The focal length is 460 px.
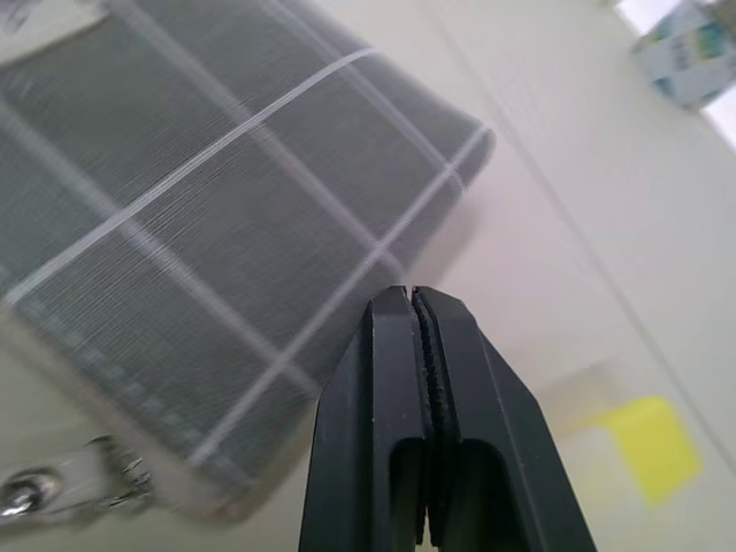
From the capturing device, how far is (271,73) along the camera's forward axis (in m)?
0.11

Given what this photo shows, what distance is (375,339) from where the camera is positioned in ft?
0.23

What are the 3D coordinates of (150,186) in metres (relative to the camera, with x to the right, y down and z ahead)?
(-0.043, -0.018, 0.090)

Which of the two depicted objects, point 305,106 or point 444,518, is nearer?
point 444,518

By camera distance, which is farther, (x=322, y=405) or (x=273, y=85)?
(x=273, y=85)

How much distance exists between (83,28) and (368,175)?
0.07 m

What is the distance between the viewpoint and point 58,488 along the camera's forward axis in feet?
0.25

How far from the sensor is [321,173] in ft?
0.35

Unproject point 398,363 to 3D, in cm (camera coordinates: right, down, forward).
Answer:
(0.5, 1.3, 6.7)

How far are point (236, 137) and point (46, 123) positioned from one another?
36 mm

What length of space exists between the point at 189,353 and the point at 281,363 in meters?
0.02

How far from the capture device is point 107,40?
99 millimetres

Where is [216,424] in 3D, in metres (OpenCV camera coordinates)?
(-0.025, 0.026, 0.078)

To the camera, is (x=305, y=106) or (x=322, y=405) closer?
(x=322, y=405)

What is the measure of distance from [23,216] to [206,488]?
0.192 feet

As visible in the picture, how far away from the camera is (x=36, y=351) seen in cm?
7.7

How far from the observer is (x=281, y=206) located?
0.10m

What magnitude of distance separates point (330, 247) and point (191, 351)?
0.04m

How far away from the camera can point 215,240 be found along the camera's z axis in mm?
91

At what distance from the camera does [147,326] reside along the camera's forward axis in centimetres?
8.1
